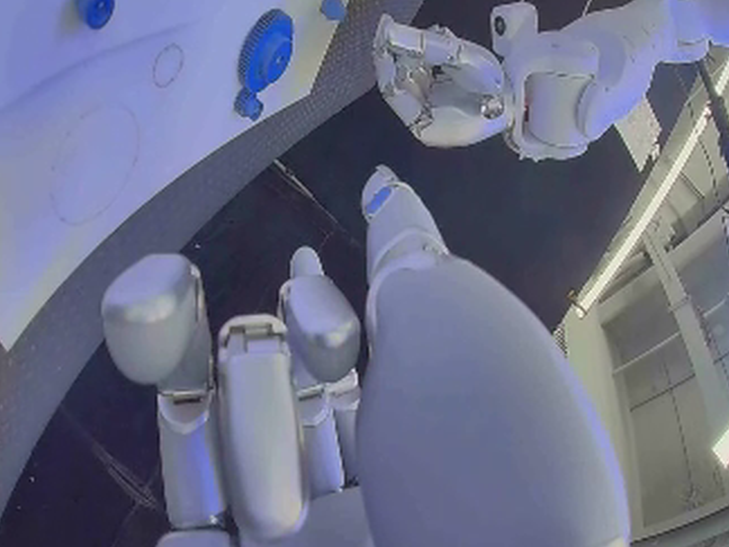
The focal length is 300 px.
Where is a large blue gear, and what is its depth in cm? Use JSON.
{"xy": [266, 50], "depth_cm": 19.5}
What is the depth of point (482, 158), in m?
1.013
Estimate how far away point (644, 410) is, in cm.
218.4
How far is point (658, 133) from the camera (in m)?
0.946
